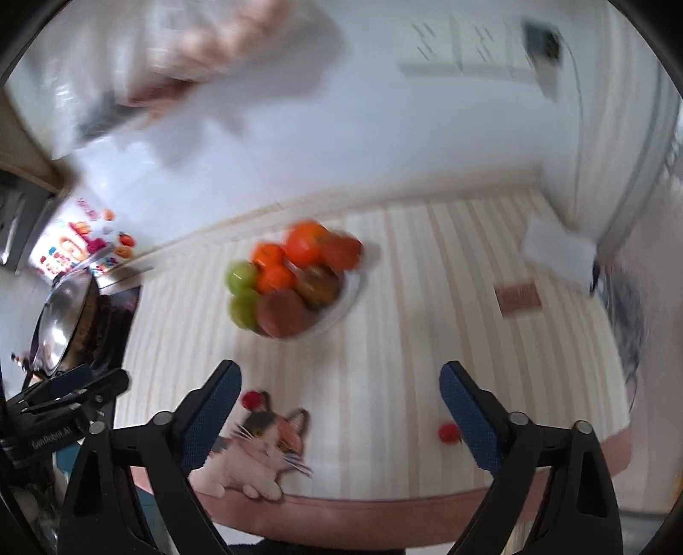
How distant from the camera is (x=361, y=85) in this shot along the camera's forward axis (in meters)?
0.28

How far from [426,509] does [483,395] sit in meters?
0.27

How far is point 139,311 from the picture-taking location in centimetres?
52.3

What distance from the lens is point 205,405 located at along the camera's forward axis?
0.08 metres

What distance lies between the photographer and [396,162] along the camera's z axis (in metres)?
0.41

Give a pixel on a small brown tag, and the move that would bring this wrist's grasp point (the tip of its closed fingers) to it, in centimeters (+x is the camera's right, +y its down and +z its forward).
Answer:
(516, 296), offset (26.1, -2.8, 19.6)

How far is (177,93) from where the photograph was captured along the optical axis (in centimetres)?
20.9

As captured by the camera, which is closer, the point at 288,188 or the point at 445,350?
the point at 445,350

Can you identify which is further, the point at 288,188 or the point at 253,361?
the point at 288,188

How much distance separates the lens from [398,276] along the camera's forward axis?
394 mm

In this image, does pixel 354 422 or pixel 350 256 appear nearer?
pixel 354 422

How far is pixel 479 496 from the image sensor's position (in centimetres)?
21.0

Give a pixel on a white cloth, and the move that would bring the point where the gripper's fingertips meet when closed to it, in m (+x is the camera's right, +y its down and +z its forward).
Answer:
[559,249], offset (0.367, -0.104, 0.193)

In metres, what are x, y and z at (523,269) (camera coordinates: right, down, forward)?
(0.290, -0.033, 0.341)

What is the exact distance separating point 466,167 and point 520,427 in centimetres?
46.9

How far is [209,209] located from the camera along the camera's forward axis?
1.563 feet

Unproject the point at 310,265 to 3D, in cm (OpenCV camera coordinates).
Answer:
(-4.2, -3.6, 37.7)

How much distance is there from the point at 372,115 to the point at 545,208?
1.232 feet

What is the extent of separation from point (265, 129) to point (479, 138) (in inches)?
13.86
